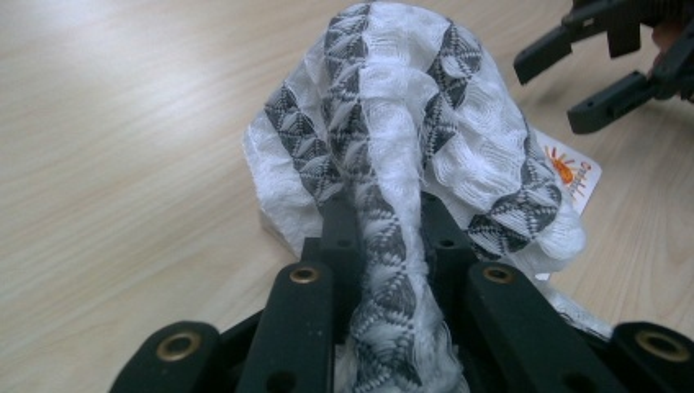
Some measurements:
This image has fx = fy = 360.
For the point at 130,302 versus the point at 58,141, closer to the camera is the point at 130,302.
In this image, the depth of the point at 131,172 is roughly 20.0 cm.
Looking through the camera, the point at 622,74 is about 33.1 cm away.
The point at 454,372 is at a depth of 7.3 cm.
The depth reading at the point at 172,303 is 15.7 cm.
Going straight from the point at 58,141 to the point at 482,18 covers 39.1 cm.
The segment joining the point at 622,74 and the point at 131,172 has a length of 41.7 cm.
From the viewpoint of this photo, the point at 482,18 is 37.6 cm away.
